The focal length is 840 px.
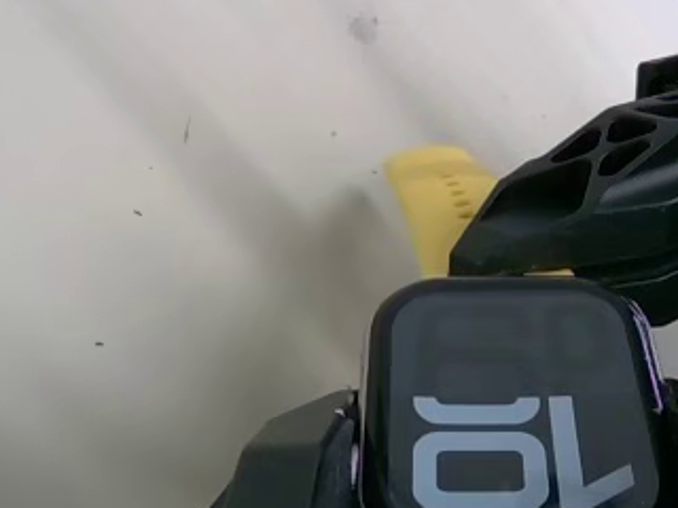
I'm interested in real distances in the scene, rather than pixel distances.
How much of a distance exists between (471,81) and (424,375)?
8.92 inches

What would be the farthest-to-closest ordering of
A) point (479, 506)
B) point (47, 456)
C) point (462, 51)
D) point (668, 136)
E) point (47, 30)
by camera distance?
1. point (462, 51)
2. point (47, 30)
3. point (47, 456)
4. point (668, 136)
5. point (479, 506)

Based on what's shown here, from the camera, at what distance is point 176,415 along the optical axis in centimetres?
17.1

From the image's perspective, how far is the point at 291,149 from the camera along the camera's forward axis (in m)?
0.232

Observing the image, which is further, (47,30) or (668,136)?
(47,30)

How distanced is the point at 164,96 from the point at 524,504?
160 millimetres

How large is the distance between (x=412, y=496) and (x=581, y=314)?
3.2cm

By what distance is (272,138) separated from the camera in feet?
0.755

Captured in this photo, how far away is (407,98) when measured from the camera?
27.3cm

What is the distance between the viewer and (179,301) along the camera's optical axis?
0.612 ft

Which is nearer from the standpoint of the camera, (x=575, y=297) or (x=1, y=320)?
(x=575, y=297)

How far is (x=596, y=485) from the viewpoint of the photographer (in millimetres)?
80

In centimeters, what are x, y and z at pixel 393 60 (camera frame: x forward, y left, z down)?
(27.9, -1.8, -6.3)

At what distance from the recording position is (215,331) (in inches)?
7.39

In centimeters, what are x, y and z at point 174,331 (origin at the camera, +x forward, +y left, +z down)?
(18.2, 3.5, 1.7)

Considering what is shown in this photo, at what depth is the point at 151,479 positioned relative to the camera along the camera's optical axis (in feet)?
0.525

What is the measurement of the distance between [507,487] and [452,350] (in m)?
0.019

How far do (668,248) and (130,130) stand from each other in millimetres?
131

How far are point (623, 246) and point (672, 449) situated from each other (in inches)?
1.45

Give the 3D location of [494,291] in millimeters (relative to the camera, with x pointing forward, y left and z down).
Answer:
(102, -19, 5)

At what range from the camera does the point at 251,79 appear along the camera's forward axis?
23.5cm

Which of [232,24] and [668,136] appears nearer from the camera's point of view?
[668,136]

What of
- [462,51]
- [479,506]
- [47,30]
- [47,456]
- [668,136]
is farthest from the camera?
[462,51]
